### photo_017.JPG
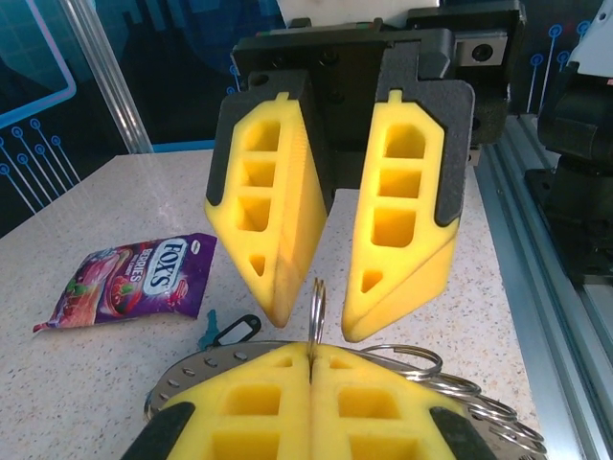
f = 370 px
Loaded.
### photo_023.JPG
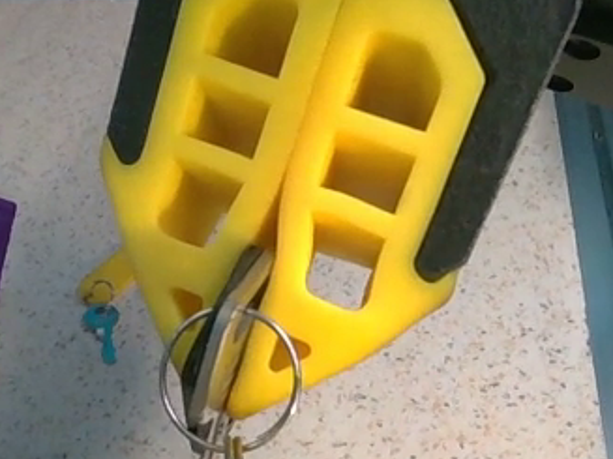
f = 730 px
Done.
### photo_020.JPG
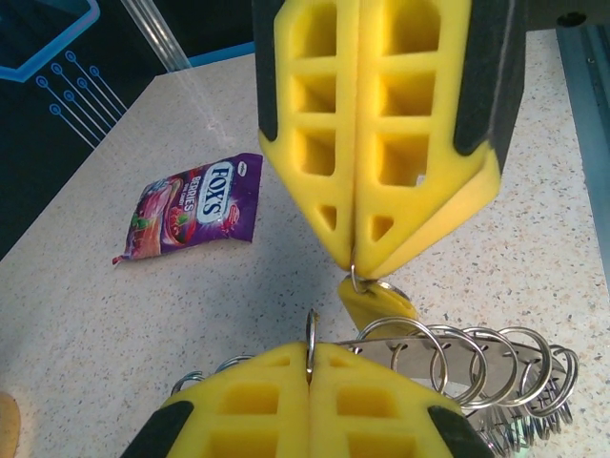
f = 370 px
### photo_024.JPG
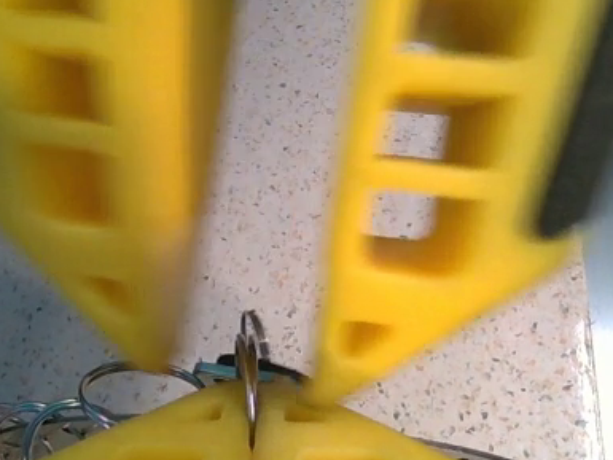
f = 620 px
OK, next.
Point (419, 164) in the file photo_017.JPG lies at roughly ten centimetres from the camera.
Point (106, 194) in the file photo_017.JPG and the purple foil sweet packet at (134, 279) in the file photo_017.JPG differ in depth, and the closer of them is the purple foil sweet packet at (134, 279) in the file photo_017.JPG.
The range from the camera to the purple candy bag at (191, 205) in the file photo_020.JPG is forty centimetres.
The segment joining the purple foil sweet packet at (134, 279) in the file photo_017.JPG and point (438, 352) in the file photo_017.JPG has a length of thirty centimetres.
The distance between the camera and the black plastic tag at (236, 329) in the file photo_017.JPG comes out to thirty-five centimetres.
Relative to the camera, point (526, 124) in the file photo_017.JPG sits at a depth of sixty centimetres.
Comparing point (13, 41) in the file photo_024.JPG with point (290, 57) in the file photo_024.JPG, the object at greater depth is point (290, 57) in the file photo_024.JPG.
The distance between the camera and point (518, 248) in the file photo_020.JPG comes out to twenty-seven centimetres.
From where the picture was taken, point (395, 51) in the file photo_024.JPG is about five centimetres away.
